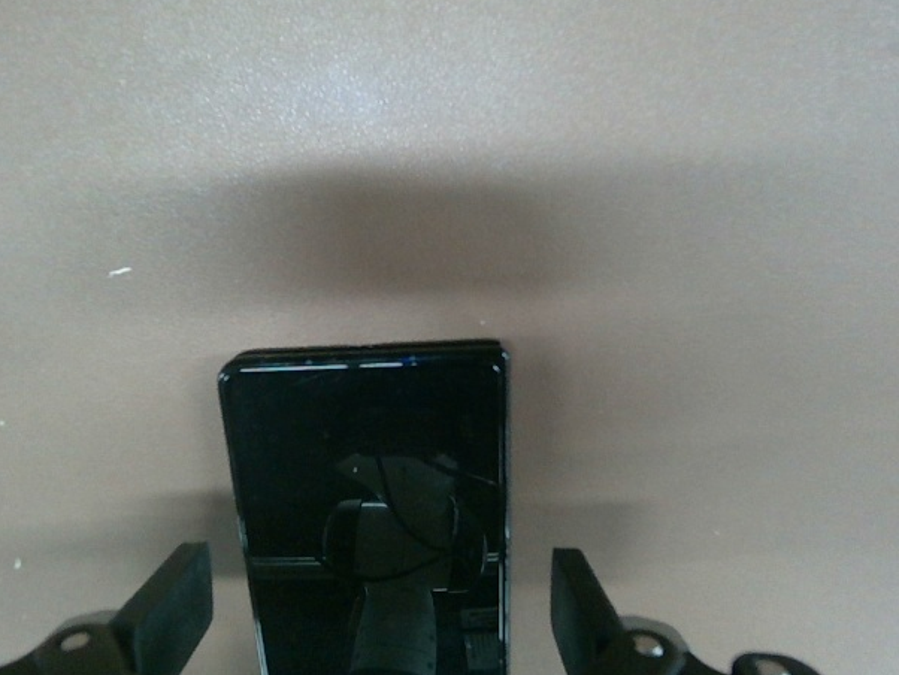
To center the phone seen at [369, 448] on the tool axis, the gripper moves 0.3 cm left and 3.7 cm up.
